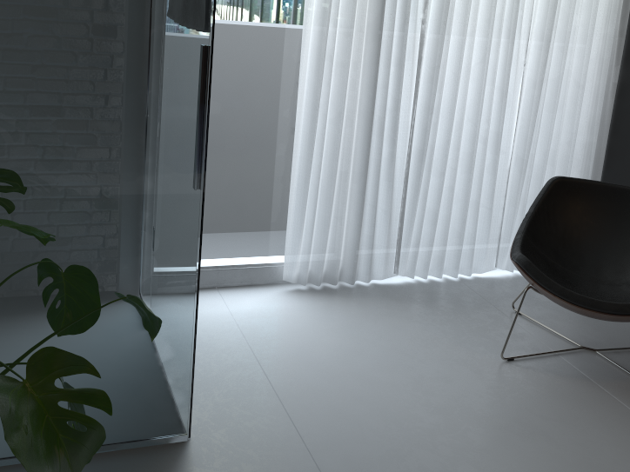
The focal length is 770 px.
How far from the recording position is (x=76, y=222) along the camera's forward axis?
7.30 ft

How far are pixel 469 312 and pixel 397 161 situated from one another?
814mm

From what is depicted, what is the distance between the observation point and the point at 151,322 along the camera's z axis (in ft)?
6.44

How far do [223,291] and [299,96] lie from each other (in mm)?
1005

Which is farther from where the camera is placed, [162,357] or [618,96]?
[618,96]

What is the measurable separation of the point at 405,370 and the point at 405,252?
0.96m

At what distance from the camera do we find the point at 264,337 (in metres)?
3.32

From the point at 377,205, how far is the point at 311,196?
1.19ft

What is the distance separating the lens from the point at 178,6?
83.2 inches

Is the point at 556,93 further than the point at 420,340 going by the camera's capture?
Yes

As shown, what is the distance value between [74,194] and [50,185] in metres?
0.07

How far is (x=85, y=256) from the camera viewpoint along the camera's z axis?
2269mm

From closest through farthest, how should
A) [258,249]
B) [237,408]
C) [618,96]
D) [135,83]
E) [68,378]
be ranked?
[135,83] < [68,378] < [237,408] < [258,249] < [618,96]

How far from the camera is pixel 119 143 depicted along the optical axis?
2188mm

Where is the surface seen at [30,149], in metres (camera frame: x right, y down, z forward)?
(-0.78, -0.24, 2.12)

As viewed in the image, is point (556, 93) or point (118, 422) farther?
point (556, 93)

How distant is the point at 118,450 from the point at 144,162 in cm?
93

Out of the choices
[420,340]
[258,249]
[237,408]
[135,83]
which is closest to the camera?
[135,83]

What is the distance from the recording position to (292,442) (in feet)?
8.61

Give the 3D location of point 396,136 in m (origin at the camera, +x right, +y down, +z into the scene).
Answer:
(0.40, -0.49, 3.71)

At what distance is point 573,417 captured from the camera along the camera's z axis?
2.91 meters

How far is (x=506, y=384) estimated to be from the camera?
3101 millimetres

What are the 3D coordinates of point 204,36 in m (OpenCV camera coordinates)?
(-0.32, -0.57, 2.17)
